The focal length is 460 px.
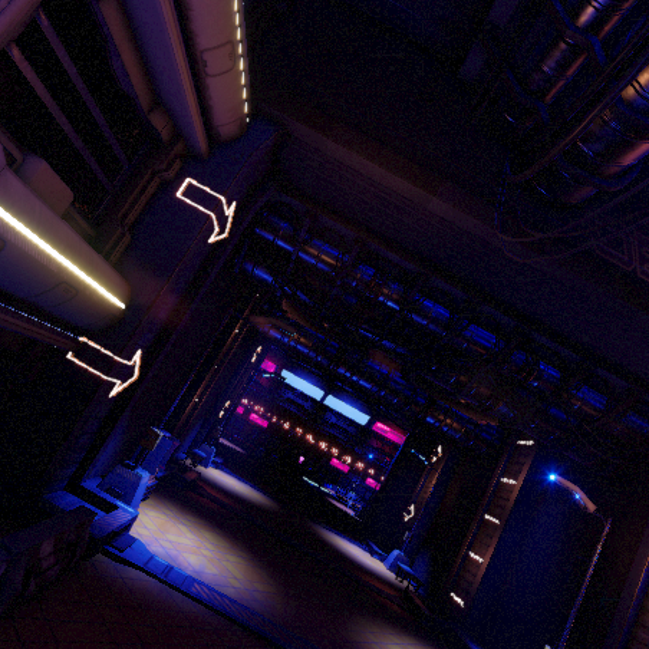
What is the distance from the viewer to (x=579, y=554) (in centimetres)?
1413

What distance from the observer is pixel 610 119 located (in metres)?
7.76

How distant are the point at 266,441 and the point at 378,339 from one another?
4641 centimetres

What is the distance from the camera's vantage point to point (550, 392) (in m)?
13.4

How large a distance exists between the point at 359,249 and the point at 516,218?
4713mm

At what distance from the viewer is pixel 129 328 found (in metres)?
8.81

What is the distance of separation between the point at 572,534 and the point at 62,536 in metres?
15.0

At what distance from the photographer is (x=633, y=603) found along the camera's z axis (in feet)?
35.1

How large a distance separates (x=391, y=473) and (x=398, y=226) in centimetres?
3014

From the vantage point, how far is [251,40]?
33.0 ft

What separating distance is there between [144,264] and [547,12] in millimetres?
8800

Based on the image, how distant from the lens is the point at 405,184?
9738mm

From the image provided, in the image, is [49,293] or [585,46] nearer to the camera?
[49,293]

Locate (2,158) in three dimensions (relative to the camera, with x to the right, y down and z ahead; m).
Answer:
(-3.08, -1.58, 4.40)

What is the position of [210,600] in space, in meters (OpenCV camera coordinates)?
(-2.27, 5.47, 8.82)

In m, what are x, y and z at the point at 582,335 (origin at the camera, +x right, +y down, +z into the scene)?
(6.50, 0.29, 11.73)

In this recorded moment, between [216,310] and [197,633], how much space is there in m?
9.80

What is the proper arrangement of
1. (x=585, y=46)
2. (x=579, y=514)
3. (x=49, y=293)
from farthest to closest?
(x=579, y=514)
(x=585, y=46)
(x=49, y=293)

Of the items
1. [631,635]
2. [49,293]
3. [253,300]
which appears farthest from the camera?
[253,300]

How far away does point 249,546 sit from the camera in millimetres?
14111

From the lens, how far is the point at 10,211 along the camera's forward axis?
16.4 feet

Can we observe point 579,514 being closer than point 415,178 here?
No

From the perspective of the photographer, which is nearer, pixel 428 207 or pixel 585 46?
pixel 585 46
